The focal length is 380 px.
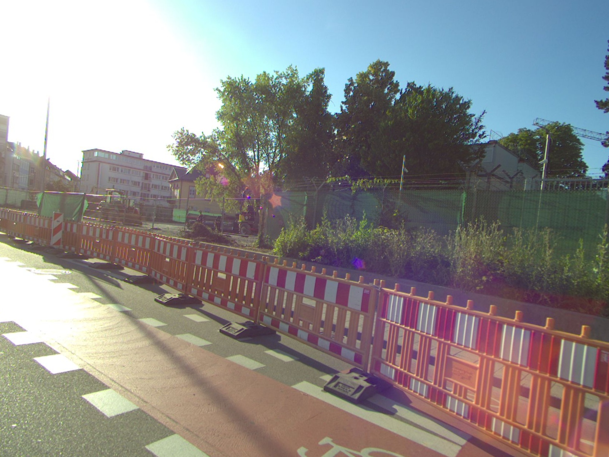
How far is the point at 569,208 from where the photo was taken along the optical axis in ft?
26.1

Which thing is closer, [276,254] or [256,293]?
[256,293]

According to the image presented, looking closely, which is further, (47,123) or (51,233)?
(47,123)

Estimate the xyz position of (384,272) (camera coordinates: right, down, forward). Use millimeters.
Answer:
(1804, 954, 8490)

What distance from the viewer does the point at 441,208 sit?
9732mm

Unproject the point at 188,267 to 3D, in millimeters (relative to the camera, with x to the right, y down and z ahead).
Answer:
(-2234, 720, 7217)

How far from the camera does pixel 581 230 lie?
7802mm

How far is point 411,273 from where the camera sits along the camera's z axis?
817 centimetres

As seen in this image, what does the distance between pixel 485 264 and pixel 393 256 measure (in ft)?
7.00

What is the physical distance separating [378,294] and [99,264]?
728cm

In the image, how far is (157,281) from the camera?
8.53 metres

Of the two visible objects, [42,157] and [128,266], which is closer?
[128,266]

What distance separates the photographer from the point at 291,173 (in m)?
39.6

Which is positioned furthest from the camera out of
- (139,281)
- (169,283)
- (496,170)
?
(496,170)

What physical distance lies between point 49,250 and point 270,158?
39.1m

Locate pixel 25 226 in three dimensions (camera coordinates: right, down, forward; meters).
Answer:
(-10.51, -0.07, 14.01)

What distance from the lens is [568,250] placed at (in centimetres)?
793

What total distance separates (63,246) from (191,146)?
31901 mm

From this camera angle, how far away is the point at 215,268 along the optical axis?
666 centimetres

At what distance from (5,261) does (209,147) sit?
36.0 meters

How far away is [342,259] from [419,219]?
253 centimetres

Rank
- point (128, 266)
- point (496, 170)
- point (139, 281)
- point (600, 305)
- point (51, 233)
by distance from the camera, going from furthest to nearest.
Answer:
point (51, 233) > point (496, 170) > point (128, 266) > point (139, 281) > point (600, 305)

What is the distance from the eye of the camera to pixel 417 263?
798 cm
